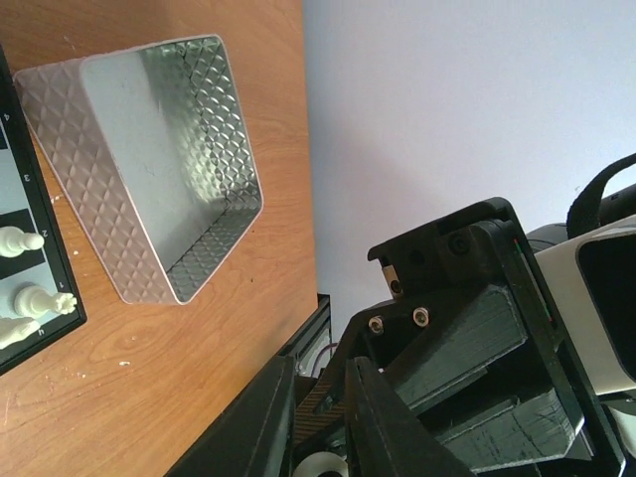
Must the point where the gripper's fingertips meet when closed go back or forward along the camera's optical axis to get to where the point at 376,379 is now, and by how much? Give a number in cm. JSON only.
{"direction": "back", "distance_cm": 1.9}

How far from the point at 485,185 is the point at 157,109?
1.883 feet

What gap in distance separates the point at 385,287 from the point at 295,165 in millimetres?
314

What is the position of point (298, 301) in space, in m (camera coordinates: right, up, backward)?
(-0.027, -0.105, -0.660)

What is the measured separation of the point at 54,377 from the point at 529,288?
0.879 ft

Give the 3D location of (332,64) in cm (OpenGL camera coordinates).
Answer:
(3.4, 33.5, -73.9)

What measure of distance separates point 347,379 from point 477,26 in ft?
2.458

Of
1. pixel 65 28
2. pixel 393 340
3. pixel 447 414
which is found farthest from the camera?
pixel 65 28

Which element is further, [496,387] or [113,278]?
[113,278]

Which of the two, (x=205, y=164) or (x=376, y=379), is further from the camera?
(x=205, y=164)

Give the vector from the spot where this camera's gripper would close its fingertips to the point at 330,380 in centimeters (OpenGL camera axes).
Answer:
(0.4, -0.9, -2.7)

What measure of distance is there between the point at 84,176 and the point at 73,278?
6.3 centimetres

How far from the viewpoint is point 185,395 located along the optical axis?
1.198ft

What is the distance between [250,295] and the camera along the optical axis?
1.613ft

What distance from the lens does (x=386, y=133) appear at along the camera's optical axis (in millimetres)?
733

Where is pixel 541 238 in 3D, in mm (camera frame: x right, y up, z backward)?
(116, 1, -197)

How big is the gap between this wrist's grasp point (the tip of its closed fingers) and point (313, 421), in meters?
0.013

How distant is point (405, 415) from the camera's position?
0.206ft

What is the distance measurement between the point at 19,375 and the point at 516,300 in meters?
0.259

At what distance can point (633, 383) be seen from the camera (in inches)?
4.55

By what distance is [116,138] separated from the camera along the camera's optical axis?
0.288m

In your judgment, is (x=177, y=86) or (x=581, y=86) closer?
(x=177, y=86)

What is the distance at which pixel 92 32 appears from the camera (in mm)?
268

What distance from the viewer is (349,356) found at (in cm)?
13.2

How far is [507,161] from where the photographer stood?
678 millimetres

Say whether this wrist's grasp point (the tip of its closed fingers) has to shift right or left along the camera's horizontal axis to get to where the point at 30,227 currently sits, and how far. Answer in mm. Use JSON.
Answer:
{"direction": "left", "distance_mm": 156}

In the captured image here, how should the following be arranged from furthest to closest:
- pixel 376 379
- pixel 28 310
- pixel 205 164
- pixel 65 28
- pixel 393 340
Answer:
pixel 205 164 > pixel 65 28 > pixel 28 310 > pixel 393 340 > pixel 376 379
